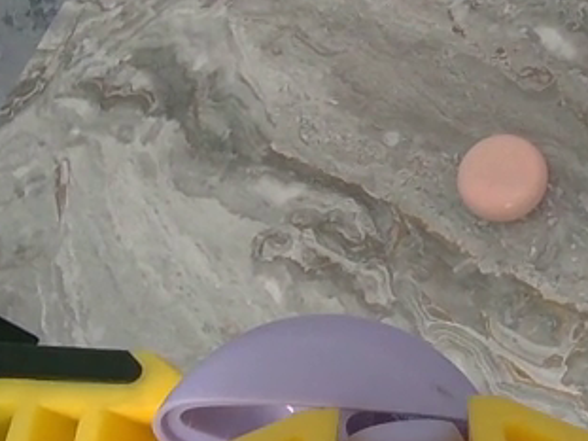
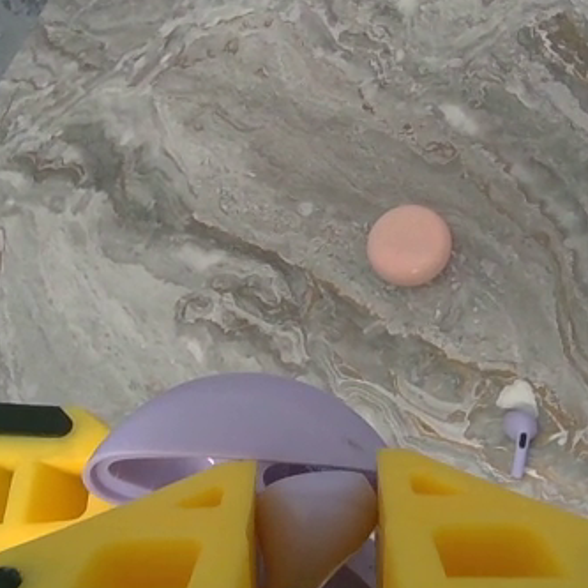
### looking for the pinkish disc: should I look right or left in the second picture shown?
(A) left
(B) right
(B)

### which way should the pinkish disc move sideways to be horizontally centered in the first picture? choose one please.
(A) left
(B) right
(A)

